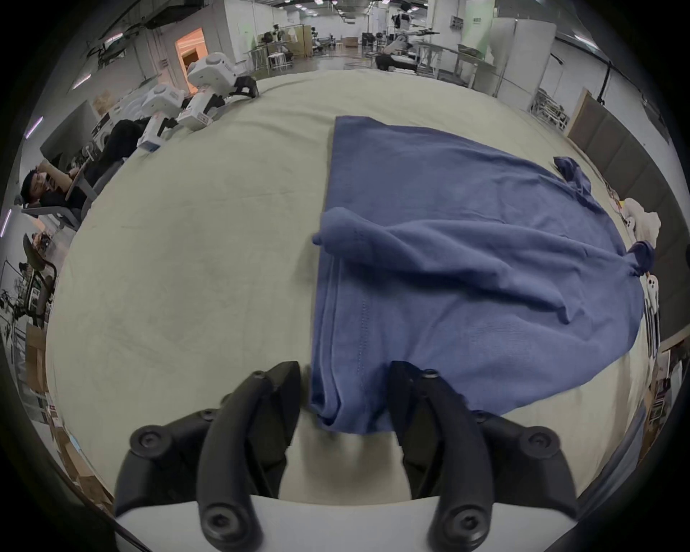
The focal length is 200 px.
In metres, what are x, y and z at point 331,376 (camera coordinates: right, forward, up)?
(-0.010, 0.125, -0.066)

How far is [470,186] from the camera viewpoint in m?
0.209

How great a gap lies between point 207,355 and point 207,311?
0.035 metres

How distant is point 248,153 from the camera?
0.770 ft

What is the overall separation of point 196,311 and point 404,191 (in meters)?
0.234

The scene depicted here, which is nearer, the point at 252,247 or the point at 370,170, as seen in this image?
the point at 252,247

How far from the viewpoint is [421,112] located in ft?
1.010

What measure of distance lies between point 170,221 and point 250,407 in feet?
0.782

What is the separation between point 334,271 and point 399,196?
120mm

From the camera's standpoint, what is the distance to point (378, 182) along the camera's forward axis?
21.2 cm

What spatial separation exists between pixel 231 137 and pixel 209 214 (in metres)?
0.213

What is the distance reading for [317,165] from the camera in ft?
0.689

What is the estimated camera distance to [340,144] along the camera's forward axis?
209mm

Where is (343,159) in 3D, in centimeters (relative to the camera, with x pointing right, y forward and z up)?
(-0.2, 20.0, 12.8)

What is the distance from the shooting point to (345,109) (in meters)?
0.301

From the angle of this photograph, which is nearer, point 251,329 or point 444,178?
point 251,329

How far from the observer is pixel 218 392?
109mm

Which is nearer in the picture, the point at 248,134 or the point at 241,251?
the point at 241,251

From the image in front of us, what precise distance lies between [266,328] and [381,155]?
9.31 inches

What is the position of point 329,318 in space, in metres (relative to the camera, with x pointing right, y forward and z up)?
(-0.011, 0.131, -0.027)

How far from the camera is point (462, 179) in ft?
0.699

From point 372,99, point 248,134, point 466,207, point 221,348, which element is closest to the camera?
point 221,348

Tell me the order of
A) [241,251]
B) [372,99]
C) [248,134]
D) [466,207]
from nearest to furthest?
[241,251], [466,207], [248,134], [372,99]
